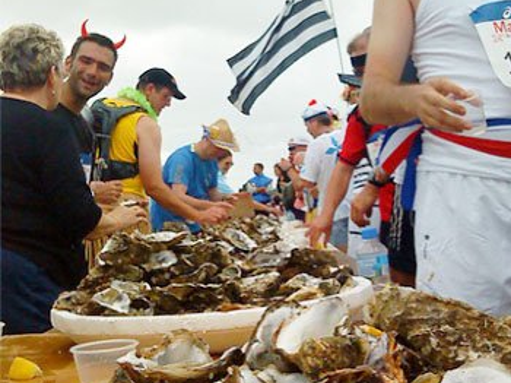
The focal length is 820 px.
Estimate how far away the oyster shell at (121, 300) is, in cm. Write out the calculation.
Edges: (91, 299), (149, 299)
Real span ≈ 12.2 cm
Span in the image = 149 - 91 = 58 px
Depth = focal length · real span / span in the image = 820 · 12.2 / 58 = 172.5 cm
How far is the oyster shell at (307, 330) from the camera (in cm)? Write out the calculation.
Edges: (282, 354), (342, 298)
Real span ≈ 9.6 cm
Span in the image = √((342 - 282)² + (354 - 298)²) = 82 px
Depth = focal length · real span / span in the image = 820 · 9.6 / 82 = 96.0 cm
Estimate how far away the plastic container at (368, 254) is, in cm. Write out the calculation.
Edges: (369, 226), (374, 282)
Real span ≈ 29.1 cm
Span in the image = √((374 - 369)² + (282 - 226)²) = 56 px
Depth = focal length · real span / span in the image = 820 · 29.1 / 56 = 426.1 cm
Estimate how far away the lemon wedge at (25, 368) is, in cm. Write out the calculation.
Edges: (8, 371), (42, 371)
Real span ≈ 6.6 cm
Span in the image = 42 - 8 = 34 px
Depth = focal length · real span / span in the image = 820 · 6.6 / 34 = 159.2 cm
